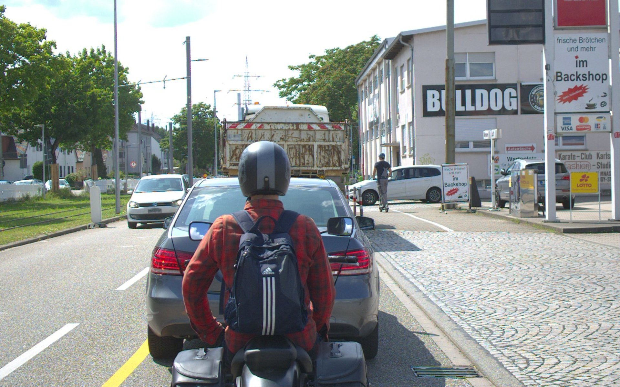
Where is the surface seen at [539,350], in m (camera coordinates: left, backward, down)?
(-1.93, -9.24, 1.34)

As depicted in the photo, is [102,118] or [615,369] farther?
[102,118]

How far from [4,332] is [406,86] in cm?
4971

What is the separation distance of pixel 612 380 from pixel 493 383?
85 cm

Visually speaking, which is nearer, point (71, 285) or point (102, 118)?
point (71, 285)

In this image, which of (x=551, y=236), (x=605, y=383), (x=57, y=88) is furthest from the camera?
(x=57, y=88)

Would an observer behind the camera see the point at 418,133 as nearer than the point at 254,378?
No

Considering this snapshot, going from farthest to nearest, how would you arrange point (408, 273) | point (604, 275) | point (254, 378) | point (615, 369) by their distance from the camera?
point (408, 273)
point (604, 275)
point (615, 369)
point (254, 378)

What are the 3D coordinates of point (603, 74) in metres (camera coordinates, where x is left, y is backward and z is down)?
(-6.82, -25.51, -2.64)

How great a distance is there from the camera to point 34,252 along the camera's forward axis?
21.3 meters

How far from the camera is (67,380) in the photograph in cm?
823

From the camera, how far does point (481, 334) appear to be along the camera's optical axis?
1019cm

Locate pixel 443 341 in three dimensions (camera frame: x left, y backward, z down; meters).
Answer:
(-1.24, -10.10, 1.38)

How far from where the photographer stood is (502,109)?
49.6 m

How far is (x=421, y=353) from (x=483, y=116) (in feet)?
135

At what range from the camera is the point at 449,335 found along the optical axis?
1055 centimetres

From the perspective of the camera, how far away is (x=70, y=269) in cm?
1741

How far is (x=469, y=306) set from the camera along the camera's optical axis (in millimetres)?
12169

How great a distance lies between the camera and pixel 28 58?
59.1 metres

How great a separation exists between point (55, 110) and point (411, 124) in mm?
28063

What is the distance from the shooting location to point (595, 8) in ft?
83.4

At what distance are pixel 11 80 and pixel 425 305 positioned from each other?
48.1 m

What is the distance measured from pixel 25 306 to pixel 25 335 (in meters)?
2.49
